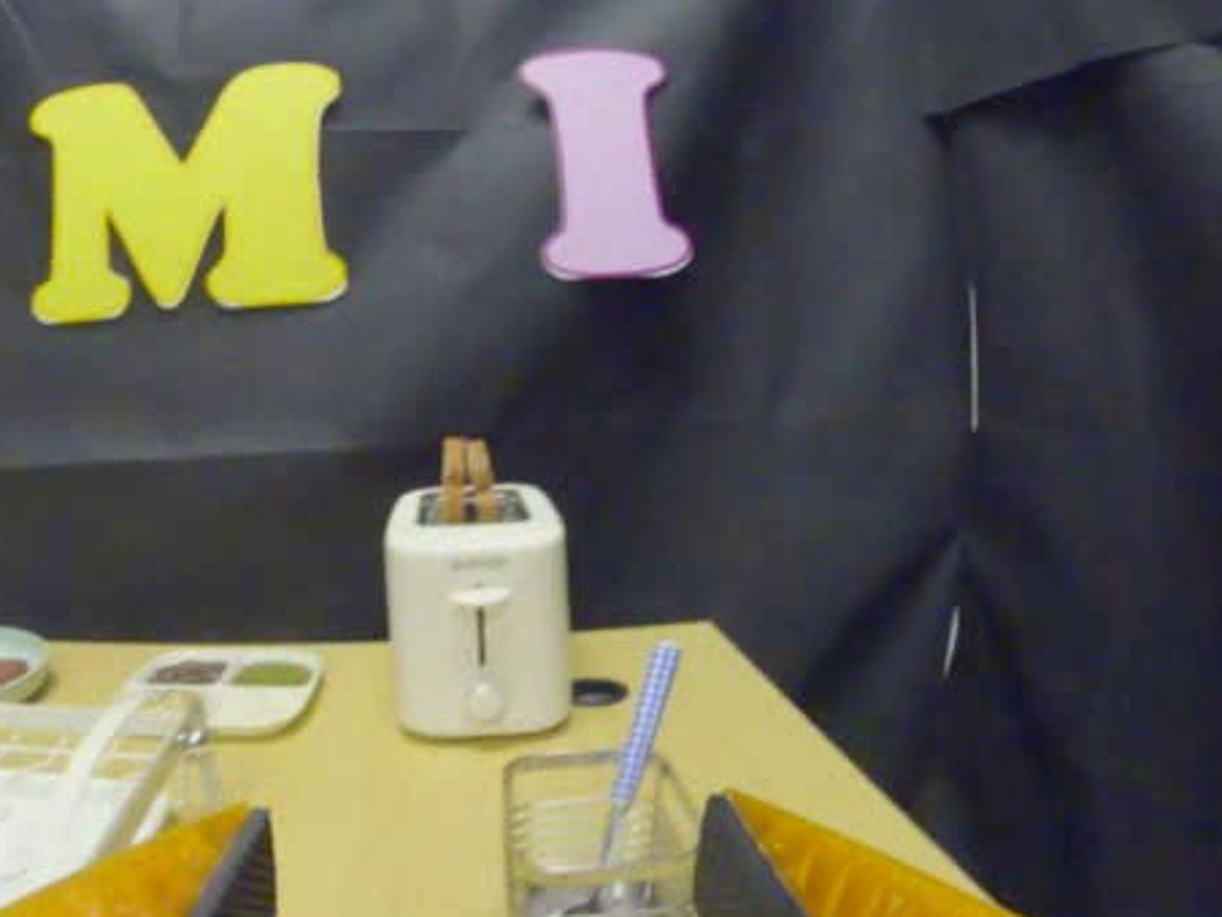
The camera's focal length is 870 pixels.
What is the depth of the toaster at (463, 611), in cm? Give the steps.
Real size ≈ 11.7 cm
Opposite edges: (390, 616), (565, 605)
Apparent size = √((565 − 390)² + (616 − 605)²) = 175 px
Depth = focal length × real size / apparent size = 870 × 11.7 / 175 = 58.2 cm
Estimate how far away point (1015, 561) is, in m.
0.848
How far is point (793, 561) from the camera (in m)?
0.961
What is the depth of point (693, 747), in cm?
53.7
